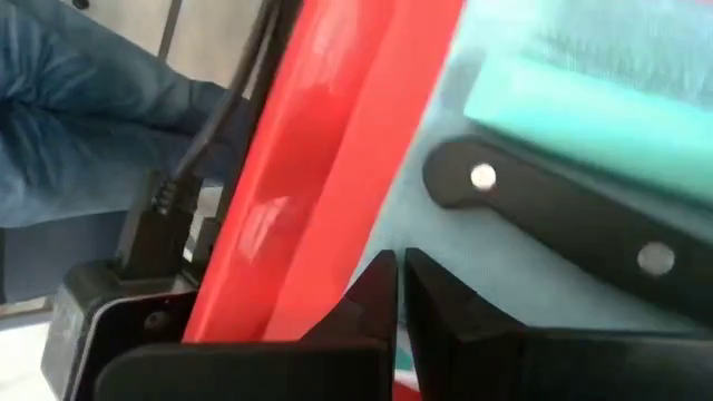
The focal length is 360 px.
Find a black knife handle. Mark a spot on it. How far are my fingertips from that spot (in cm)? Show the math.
Where the fingertips would meet: at (398, 262), depth ≈ 10.9 cm
Black knife handle: at (644, 256), depth ≈ 7.8 cm
Ahead = object depth - fingertip depth = 7.8 - 10.9 = -3.1 cm
Right of the fingertips ≈ 5.1 cm
Down from the fingertips ≈ -0.6 cm
Total distance = sqrt(ahead^2 + right^2 + down^2) = sqrt((-3.1)^2 + 5.1^2 + (-0.6)^2) = 6.0 cm
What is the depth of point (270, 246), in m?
0.13
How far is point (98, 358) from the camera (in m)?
0.12
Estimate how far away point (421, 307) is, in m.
0.08
